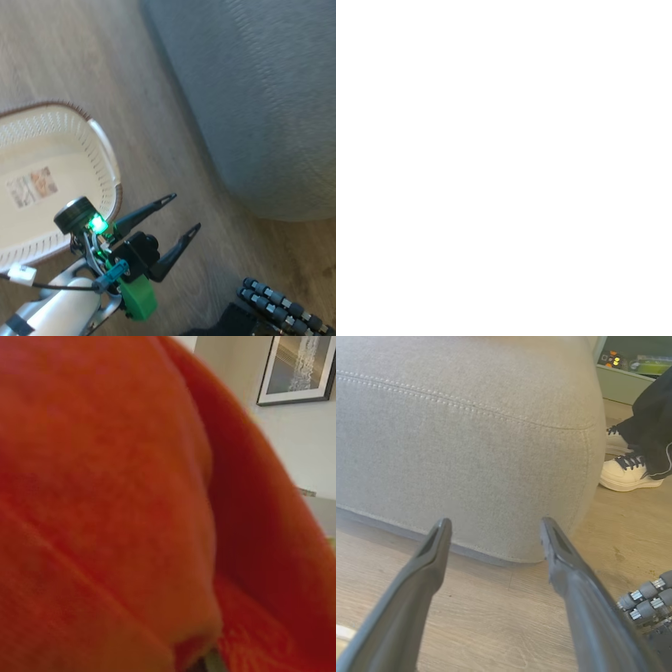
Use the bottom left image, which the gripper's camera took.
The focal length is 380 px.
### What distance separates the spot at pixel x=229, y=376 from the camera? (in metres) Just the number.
2.294

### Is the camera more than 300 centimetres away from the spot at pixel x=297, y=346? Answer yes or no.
no

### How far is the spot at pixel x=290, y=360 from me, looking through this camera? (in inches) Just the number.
76.6

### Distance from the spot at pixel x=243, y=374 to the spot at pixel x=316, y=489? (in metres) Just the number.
0.875

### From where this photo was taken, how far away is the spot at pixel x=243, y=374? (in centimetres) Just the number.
220.5

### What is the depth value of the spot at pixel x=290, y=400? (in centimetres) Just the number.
189.4

